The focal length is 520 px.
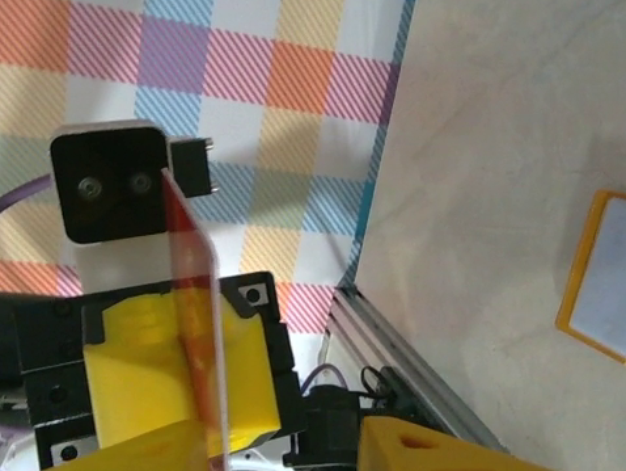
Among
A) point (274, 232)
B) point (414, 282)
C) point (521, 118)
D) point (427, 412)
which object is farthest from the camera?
point (274, 232)

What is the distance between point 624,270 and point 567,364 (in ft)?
0.277

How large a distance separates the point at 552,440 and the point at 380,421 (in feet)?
1.217

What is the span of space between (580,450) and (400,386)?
0.247 m

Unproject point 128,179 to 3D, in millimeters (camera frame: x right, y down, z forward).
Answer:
(-68, -21, 185)

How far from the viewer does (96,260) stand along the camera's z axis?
187mm

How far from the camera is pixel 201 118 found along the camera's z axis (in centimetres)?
71.0

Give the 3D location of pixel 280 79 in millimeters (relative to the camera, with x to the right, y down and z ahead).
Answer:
(-46, -219, 728)

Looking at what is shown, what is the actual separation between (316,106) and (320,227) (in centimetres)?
18.1

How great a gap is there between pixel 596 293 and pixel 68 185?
33.8cm

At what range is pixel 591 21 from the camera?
0.403 metres

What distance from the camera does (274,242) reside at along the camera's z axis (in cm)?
79.2

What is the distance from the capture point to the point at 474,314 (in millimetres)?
495

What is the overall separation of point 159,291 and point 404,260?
0.481 metres

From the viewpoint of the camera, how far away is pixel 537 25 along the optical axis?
18.05 inches

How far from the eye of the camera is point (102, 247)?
0.187 metres

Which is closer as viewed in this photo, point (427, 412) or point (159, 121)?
point (427, 412)

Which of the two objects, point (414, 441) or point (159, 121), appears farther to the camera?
point (159, 121)

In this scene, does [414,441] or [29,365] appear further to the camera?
[29,365]

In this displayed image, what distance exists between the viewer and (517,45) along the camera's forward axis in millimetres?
480

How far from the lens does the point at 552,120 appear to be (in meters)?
0.431

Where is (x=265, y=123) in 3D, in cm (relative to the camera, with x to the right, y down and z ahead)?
(-6.9, -15.9, 73.8)

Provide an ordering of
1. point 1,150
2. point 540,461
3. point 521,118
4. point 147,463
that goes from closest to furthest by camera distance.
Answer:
point 147,463 → point 540,461 → point 521,118 → point 1,150
